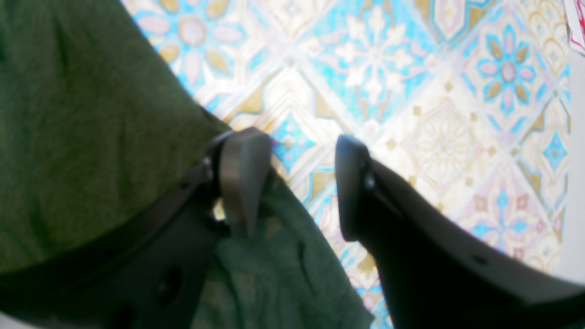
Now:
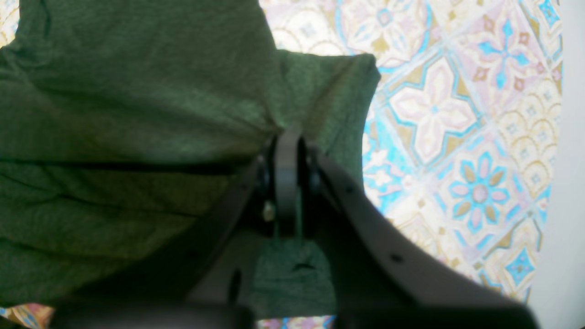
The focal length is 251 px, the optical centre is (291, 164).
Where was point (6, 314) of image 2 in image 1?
out of view
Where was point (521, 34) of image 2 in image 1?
[520, 201]
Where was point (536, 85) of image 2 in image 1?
[539, 248]
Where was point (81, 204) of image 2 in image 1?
out of view
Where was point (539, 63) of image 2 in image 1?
[541, 224]
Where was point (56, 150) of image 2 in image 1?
out of view
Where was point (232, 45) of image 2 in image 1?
out of view
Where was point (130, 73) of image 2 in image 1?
out of view
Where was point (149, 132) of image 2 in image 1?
out of view
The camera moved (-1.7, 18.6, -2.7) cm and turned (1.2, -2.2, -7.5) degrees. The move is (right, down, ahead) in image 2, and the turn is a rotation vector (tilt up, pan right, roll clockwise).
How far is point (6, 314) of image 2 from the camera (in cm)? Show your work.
In image 1: out of view, so can't triangulate
Estimated depth ≈ 14.8 cm
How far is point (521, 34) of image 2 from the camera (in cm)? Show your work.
In image 1: (520, 201)
Lens distortion: small
Without the rotation = (520, 201) rotated by (-1.2, 2.2, 7.5) degrees = (532, 239)
Shift in y = 239 - 34 = 205 px
Pixels from centre = 239 - 164 = 75 px
Depth = (focal length * move down - pixels from centre * move ahead) / shift = (251 * 18.6 - 75 * (-2.7)) / 205 = (4668.6 - (-202.5)) / 205 = 4871.1 / 205 = 23.8 cm
